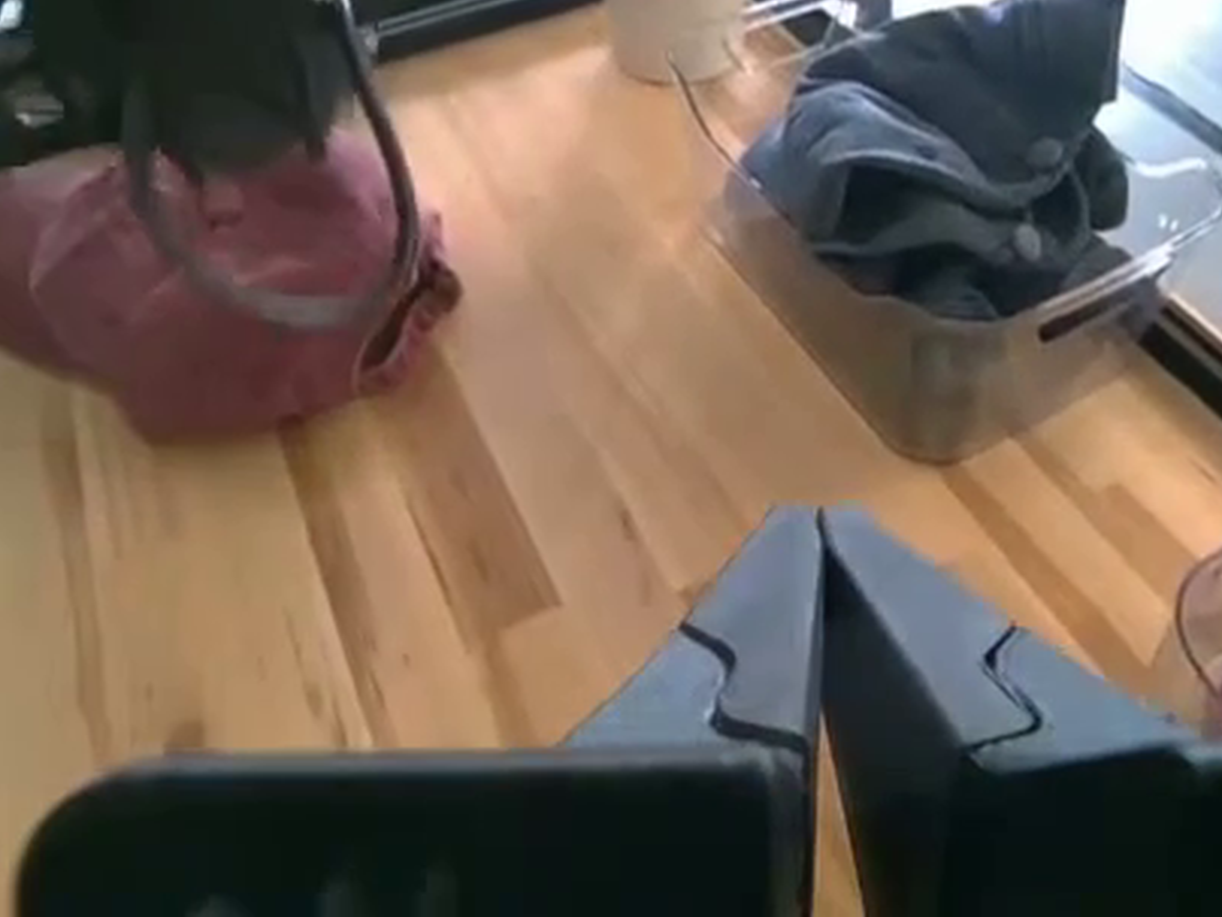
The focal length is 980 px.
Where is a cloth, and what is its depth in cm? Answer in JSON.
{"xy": [936, 164], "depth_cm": 40.8}
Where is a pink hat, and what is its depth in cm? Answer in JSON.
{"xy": [68, 292], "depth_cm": 44.4}
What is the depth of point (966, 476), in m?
0.46
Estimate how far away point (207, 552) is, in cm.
43.4
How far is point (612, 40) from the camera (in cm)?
68.3
